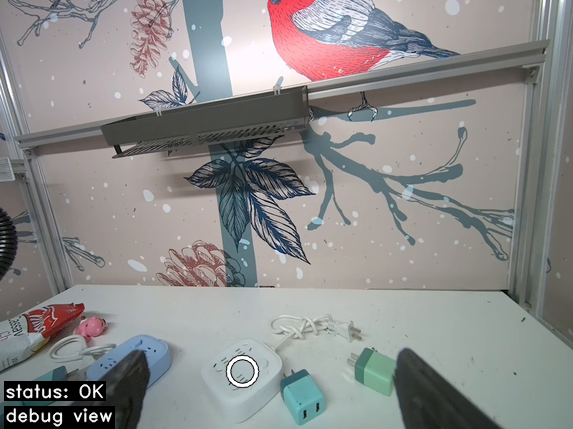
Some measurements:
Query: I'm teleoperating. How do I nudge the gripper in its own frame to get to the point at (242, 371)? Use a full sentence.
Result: My fingers reach the point at (242, 371) once I move 1.5 inches to the left, 9.5 inches down and 6.1 inches forward.
